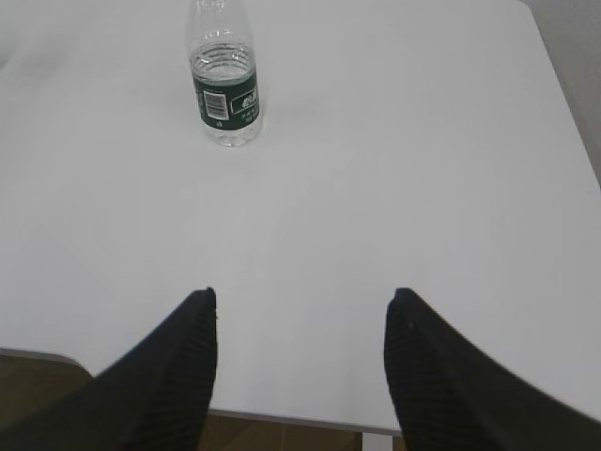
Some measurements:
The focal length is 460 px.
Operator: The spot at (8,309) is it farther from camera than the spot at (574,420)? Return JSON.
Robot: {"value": true}
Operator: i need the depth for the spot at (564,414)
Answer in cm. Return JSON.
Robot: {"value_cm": 6.6}
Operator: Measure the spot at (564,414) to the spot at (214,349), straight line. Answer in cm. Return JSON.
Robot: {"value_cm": 7.5}
